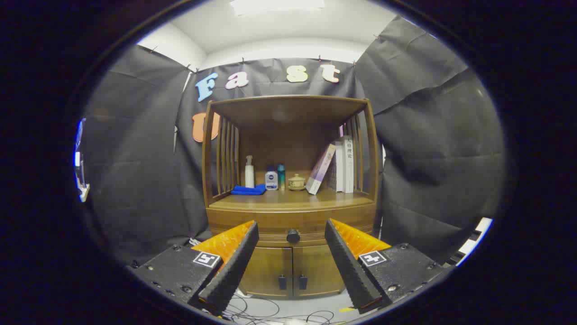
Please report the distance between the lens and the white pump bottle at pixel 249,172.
0.716 metres

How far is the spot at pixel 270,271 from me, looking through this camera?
0.381 metres

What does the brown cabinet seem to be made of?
Wood

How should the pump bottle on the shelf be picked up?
Grip it around its body and keep it upright, without pressing the pump.

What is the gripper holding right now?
It isn't holding anything; its jaws are open and empty.

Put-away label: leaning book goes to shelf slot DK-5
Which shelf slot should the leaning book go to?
The leaning book should go to shelf slot DK-5.

